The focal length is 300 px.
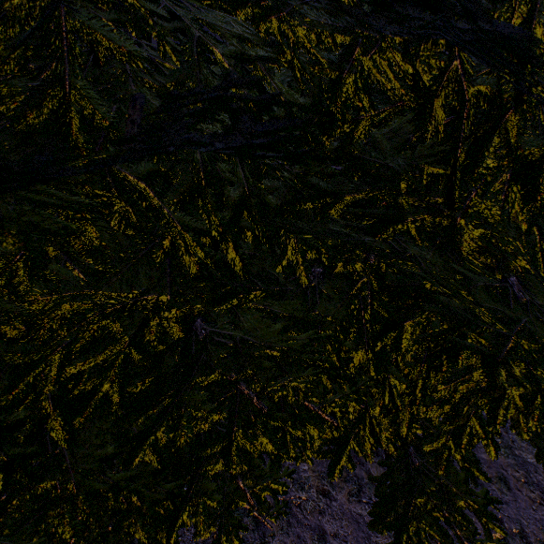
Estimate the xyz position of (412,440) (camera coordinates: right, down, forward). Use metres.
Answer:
(1.45, 1.76, 3.13)

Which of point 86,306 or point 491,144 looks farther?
point 491,144

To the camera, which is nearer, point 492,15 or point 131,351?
point 131,351

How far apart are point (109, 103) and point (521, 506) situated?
6256 millimetres

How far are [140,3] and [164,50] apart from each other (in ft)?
0.61

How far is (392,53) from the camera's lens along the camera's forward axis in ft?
5.23

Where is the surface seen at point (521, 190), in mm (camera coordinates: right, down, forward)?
(1207, -393, 1511)

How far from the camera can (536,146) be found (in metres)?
1.57

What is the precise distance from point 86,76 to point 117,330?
1.25 metres

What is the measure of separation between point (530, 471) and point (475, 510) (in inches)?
107

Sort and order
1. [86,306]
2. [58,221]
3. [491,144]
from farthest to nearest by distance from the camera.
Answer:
[491,144]
[86,306]
[58,221]

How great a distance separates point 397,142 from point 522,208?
77 centimetres

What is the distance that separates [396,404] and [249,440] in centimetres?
197

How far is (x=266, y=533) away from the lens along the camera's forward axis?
10.7 ft

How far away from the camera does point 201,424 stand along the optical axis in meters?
1.22

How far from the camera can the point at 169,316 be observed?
5.07ft

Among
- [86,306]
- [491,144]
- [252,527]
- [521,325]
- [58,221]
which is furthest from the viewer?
[252,527]

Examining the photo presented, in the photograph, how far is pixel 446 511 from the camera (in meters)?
2.64

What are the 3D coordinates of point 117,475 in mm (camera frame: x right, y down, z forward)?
(-763, 1002, 1427)

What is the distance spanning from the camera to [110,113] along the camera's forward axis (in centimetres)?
131

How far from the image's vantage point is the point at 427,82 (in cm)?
165

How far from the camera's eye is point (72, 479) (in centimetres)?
134

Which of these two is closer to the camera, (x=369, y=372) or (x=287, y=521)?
(x=369, y=372)
